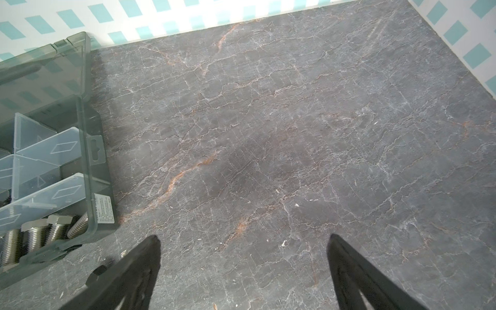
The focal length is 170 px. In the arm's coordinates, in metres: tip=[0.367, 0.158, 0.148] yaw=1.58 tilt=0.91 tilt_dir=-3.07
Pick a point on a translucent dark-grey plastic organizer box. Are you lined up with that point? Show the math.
Translucent dark-grey plastic organizer box: at (54, 167)
Going straight down, the gripper lands at: (250, 240)
Gap right in the picture: about -0.282 m
Gap up in the picture: about 0.091 m
Picture right, in the arm's axes = (cos(yaw), sin(yaw)) = (cos(1.58), sin(1.58)) = (-0.009, 1.000)
Picture up, in the arm's axes = (-sin(yaw), cos(yaw)) = (-1.000, -0.009)
Move = gap right * picture right + gap up * picture up = -0.282 * (-0.009, 1.000) + 0.091 * (-1.000, -0.009) = (-0.088, -0.283) m
New position = tip + move = (0.367, 0.158) + (-0.088, -0.283) = (0.279, -0.125) m
Length of the move = sqrt((-0.088)^2 + (-0.283)^2) = 0.296 m
Lined up (within 0.02 m)? 0.296 >= 0.02, so no
